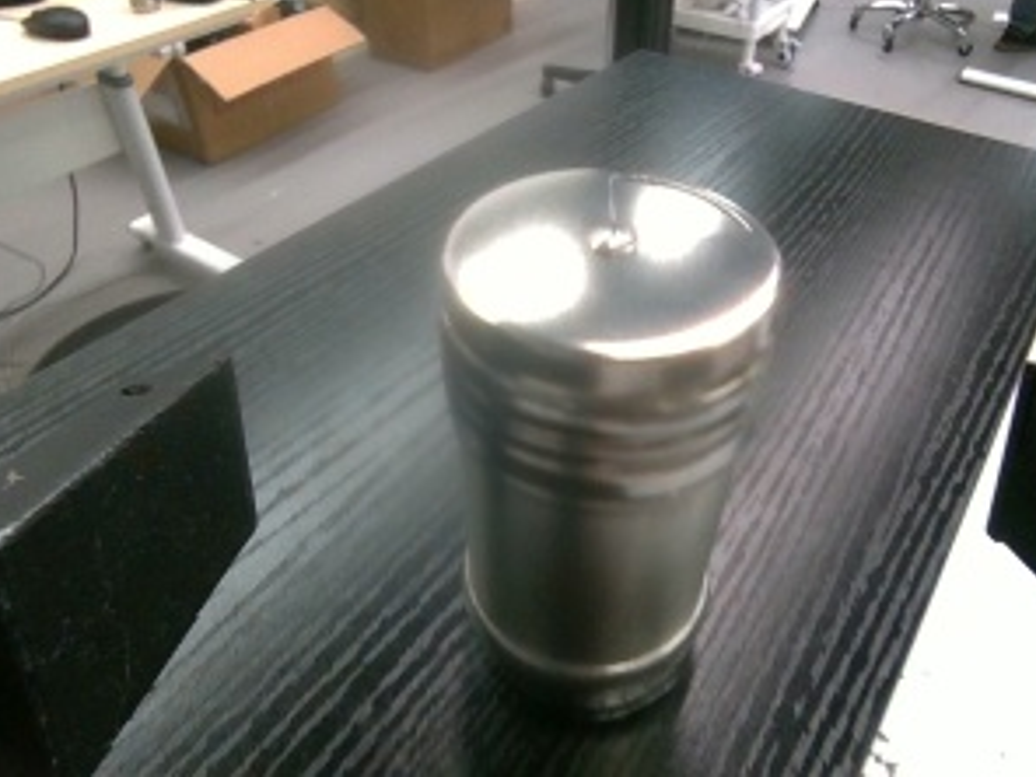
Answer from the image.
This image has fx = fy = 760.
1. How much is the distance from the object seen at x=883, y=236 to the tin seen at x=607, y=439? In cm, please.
19.4
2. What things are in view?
A metal canister, a black wood-grain surface, gripper jaws, cardboard boxes, a light-topped table, cables and a wheeled chair base.
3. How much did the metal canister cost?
Can't tell from the photo.
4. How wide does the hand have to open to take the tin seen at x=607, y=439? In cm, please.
3.5
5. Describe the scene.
A shiny metal canister stands on a black wood-grain surface, with dark gripper jaws at the left and right edges. Behind it is a room with a grey floor, cardboard boxes, a light-topped table and the wheeled base of a chair.
